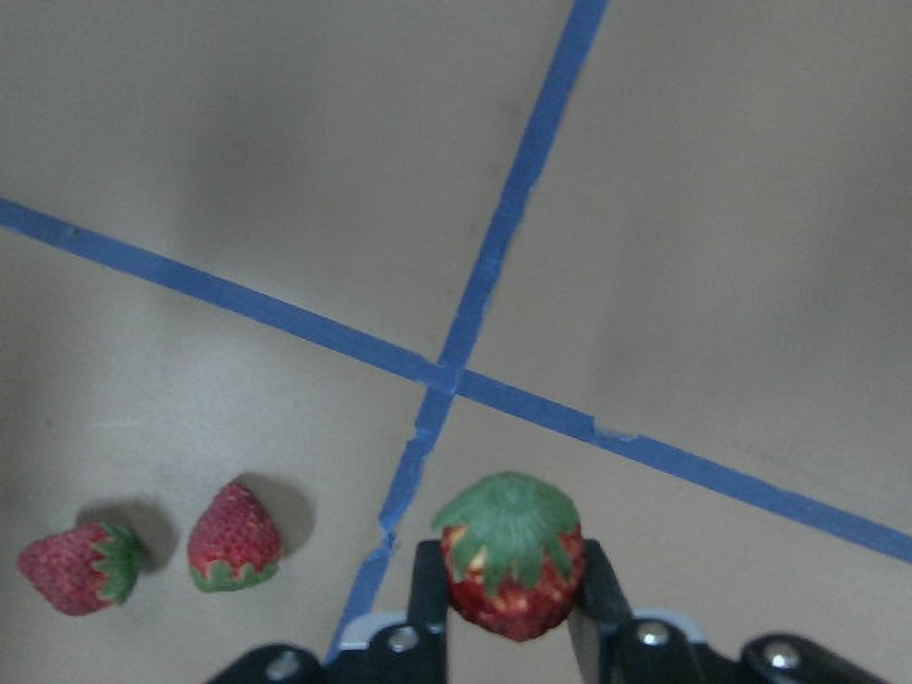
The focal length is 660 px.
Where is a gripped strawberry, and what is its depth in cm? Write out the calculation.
Pixel: (510, 542)
Endpoints: (494, 474), (532, 637)
Size in pixels = sqrt((532 - 494)**2 + (637 - 474)**2) = 167 px
Real size ~ 3.2 cm
Depth = focal length * real size / size in pixels = 660 * 3.2 / 167 = 12.6 cm
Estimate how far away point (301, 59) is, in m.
0.211
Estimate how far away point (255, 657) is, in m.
0.106
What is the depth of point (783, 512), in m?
0.234
